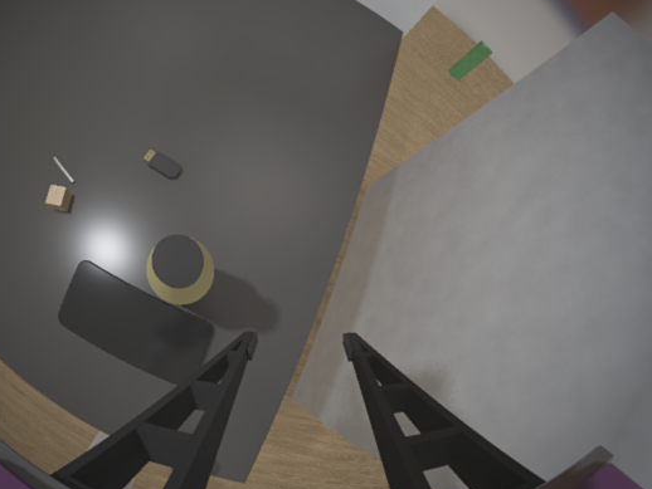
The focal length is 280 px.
Checking alignment with the plug: does the arm go left or right? Reply in plain English. -> Pretty sure it's left.
Would you say the driver bit is left or right of the gripper? Reply in plain English. -> Left, judging by the image.
Quick check: fingertips to the plug, along the approach axis, how far? A rough figure will do. Reply in plain English. -> I'd say 17 cm.
Is the gap between the fingertips and the bottle smaller than 6 cm? -> no
Should the TCP slide left or right to align with the phone? Reply in plain English. -> Left, judging by the image.
Side offset from my fingertips to the block? A rough figure will do. Reply in plain English. -> 26 cm to the left or so.
how far in front of the tool tip is the point at <185, 224>, along the approach
A rough figure will do. Reply in plain English. -> Around 17 cm to go.
Alignment to the point at <176, 45>, two components please: lateral and vertical. A rough figure will do. Reply in plain English. -> Jog 19 cm to the left and 32 cm up.
